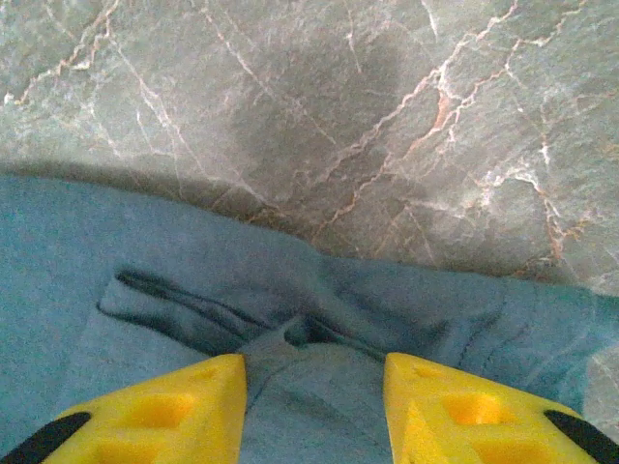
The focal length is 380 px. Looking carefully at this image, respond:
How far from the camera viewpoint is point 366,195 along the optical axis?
0.323ft

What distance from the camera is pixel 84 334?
0.10 m

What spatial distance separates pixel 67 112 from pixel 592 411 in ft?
0.57

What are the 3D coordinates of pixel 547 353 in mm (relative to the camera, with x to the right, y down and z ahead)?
(60, 32, 96)

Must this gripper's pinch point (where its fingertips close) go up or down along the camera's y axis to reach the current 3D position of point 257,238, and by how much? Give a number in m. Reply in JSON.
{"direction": "up", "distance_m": 0.033}

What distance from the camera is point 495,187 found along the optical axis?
96 mm

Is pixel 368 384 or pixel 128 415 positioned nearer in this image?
pixel 128 415

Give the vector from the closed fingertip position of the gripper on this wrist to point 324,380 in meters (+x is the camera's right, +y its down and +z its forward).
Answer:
(0.002, 0.003, 0.002)

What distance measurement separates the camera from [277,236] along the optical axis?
9.2 centimetres

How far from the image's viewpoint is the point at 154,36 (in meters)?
0.09

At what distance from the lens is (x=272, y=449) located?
10.1 centimetres

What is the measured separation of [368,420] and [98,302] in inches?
3.05

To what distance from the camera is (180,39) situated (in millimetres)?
88

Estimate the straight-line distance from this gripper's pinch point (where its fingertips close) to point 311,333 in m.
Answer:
0.009

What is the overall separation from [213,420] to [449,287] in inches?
2.42

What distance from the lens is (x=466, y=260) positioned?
4.06 inches

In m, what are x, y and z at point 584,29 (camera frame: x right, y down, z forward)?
(0.060, -0.044, 0.083)

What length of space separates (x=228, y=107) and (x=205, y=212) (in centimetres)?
2.6

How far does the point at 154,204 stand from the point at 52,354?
0.05 metres

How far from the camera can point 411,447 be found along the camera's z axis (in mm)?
71

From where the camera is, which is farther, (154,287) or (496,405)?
(154,287)

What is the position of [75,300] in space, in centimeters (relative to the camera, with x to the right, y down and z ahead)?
(-6.3, 1.9, 9.9)

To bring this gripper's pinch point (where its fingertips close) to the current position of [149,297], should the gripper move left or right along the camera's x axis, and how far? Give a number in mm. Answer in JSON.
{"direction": "left", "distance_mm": 42}
